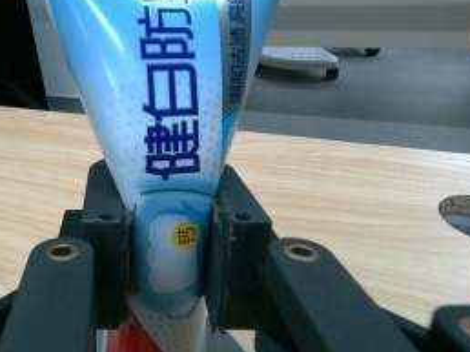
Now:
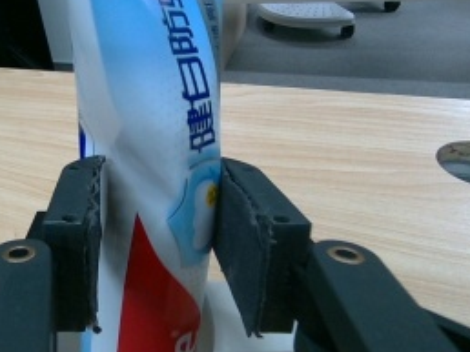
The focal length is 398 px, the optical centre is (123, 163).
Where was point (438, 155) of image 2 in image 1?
[439, 208]
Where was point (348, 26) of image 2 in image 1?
[333, 69]
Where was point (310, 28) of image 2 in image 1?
[297, 69]
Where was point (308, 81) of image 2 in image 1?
[296, 120]
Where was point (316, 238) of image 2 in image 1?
hidden
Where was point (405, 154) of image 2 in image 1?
[408, 206]
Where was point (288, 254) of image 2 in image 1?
on the gripper
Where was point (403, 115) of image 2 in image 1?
[403, 167]
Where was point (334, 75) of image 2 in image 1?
[321, 115]
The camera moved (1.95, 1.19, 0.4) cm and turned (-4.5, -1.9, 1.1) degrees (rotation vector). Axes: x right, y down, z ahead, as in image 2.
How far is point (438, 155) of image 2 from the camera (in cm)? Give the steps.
In image 1: (439, 208)
Lens distortion: small
With the camera's turn undone = (439, 208) rotated by (4.5, 1.9, -1.1) degrees = (460, 171)
Parallax in x = 460 − 438 = 22 px
Pixels from centre = 460 − 123 = 337 px
Depth = (focal length × move right − pixels from centre × move ahead) ÷ parallax = (398 × 1.95 − 337 × 0.4) ÷ 22 = (776.1 − 134.8) ÷ 22 = 641.3 ÷ 22 = 29.1 cm
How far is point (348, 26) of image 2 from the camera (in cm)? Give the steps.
In image 1: (333, 69)
Lens distortion: small
With the camera's turn undone = (333, 69) rotated by (4.5, 1.9, -1.1) degrees = (353, 29)
Parallax in x = 353 − 348 = 5 px, too small to triangulate
Depth by eye ≈ 174.1 cm
